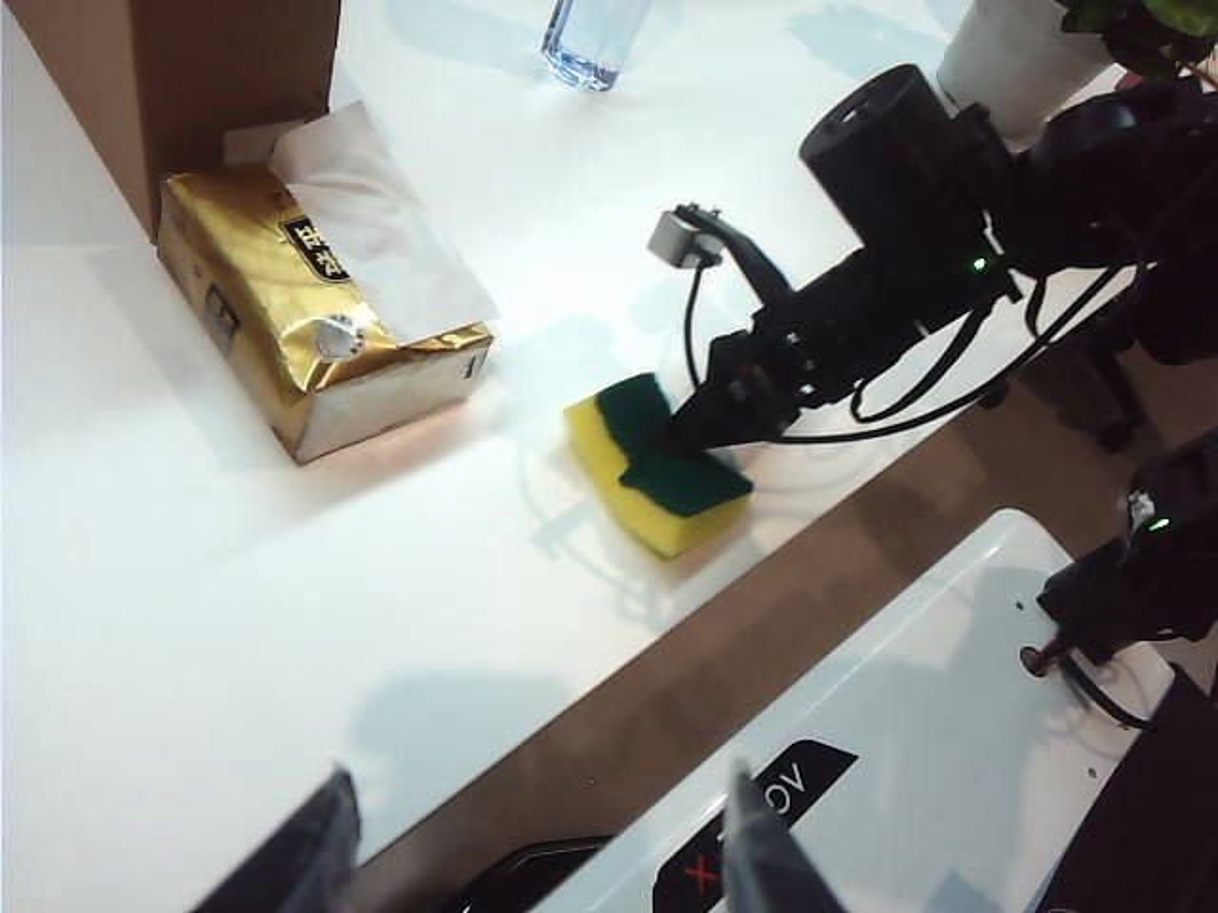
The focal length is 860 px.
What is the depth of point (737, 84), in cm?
74.9
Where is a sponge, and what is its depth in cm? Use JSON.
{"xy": [674, 499], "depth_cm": 47.2}
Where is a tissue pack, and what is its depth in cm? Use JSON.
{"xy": [332, 379], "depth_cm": 37.8}
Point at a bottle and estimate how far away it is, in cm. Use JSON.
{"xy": [590, 33], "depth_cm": 62.4}
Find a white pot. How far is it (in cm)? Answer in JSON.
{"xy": [1013, 61], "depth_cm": 83.4}
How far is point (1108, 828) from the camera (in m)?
0.48
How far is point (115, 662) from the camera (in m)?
0.34
